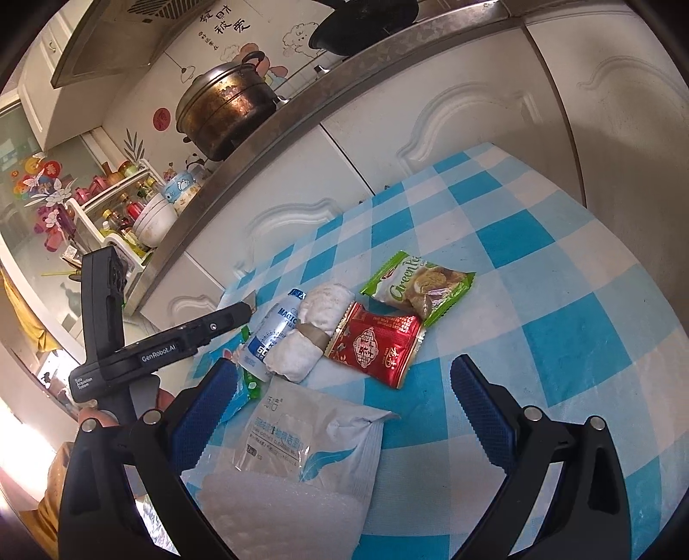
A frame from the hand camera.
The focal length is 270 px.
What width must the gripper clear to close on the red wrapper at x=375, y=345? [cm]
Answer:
4.5 cm
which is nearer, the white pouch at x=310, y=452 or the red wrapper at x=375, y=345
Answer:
the white pouch
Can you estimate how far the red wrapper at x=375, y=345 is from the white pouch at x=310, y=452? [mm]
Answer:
85 mm
